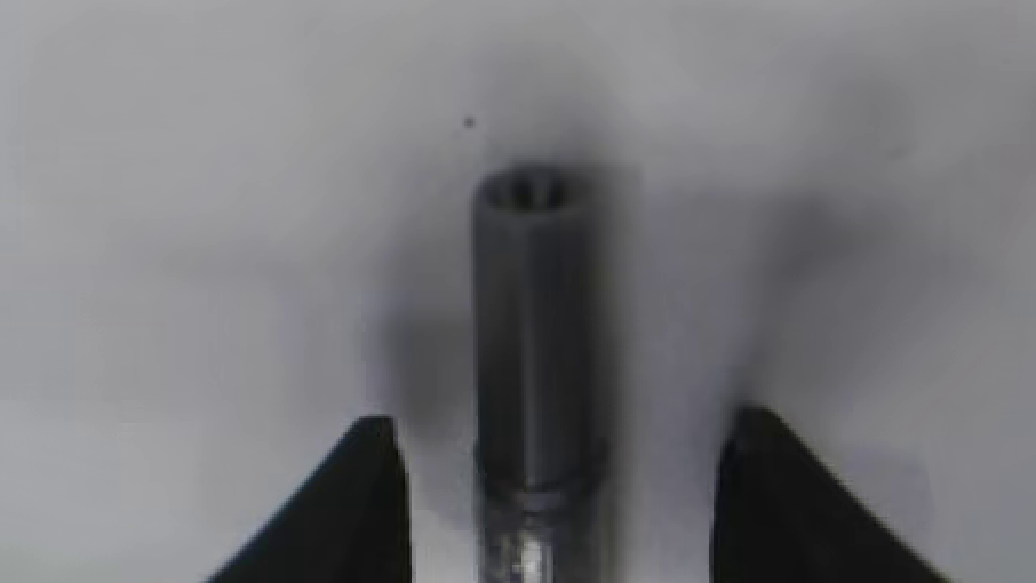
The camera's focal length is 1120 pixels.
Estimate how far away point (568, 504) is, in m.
0.11
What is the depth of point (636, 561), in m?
0.13
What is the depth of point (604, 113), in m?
0.11
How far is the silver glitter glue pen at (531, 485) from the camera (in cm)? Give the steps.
Real size ≈ 1.3 cm
Endpoints: (479, 487), (603, 483)
Size in the image = √((603 - 479)² + (487 - 483)²) = 124 px
Distance = focal length · real size / size in the image = 1120 · 1.3 / 124 = 11.7 cm
